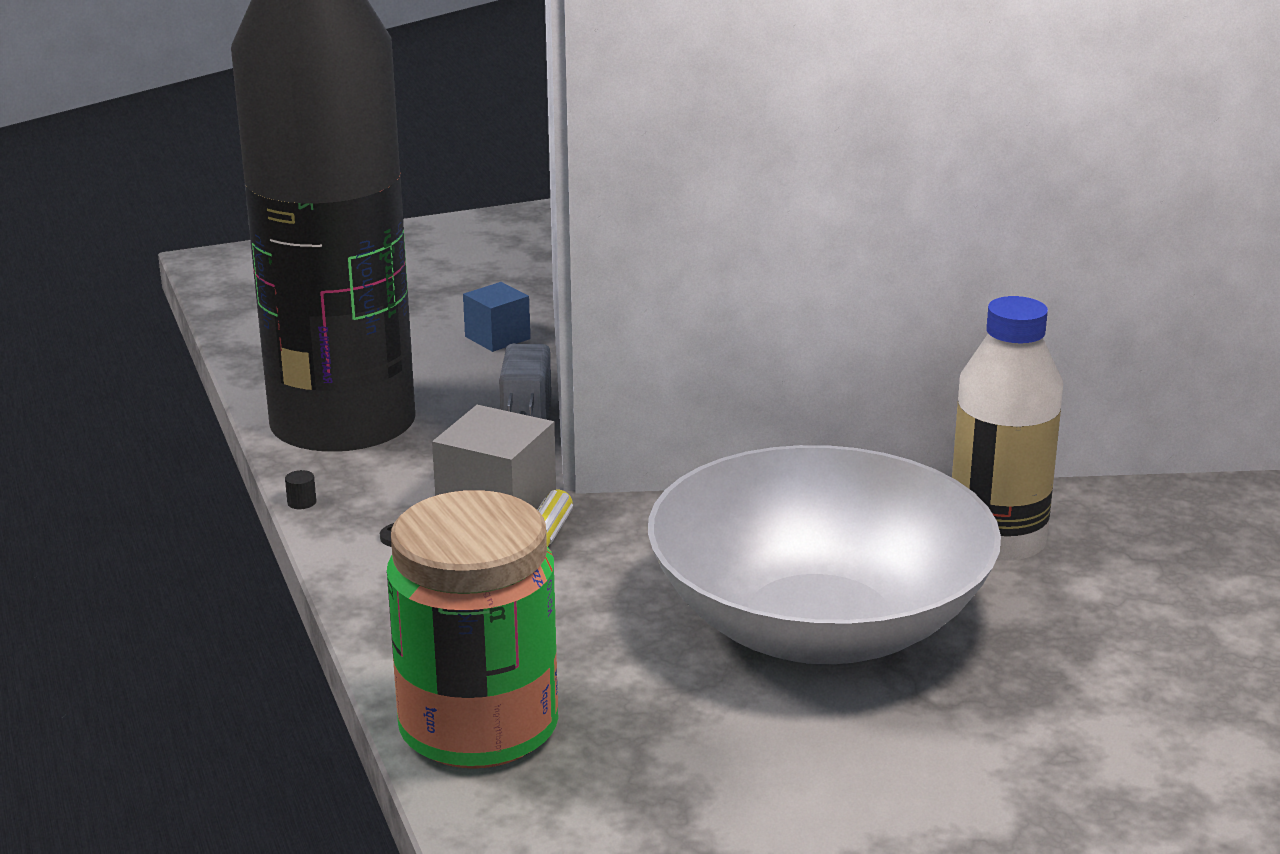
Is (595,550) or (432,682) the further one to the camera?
(595,550)

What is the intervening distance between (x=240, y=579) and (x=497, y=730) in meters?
1.414

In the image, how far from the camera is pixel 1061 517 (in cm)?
109.5

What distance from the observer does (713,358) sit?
108.8 cm

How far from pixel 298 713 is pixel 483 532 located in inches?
47.29

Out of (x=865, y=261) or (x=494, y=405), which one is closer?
(x=865, y=261)

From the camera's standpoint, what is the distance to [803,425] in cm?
111.0

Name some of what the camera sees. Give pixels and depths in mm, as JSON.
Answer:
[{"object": "cap", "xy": [300, 489], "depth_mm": 1101}, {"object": "jar", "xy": [473, 628], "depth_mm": 856}]

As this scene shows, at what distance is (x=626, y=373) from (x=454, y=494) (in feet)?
0.696

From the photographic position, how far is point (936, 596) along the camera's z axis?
99.7 centimetres

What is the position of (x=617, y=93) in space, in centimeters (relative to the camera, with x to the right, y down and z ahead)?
(-1.1, -17.0, 101.5)

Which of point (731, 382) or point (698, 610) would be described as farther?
point (731, 382)

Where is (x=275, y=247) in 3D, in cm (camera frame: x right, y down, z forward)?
(-20.4, -10.1, 111.5)

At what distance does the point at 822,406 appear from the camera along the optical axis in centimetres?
110.5

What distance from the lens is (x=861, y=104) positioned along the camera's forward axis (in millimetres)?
1026

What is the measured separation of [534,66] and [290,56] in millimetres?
2936

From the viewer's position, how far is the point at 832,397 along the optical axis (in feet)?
3.619

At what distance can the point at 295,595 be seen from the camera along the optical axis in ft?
3.494
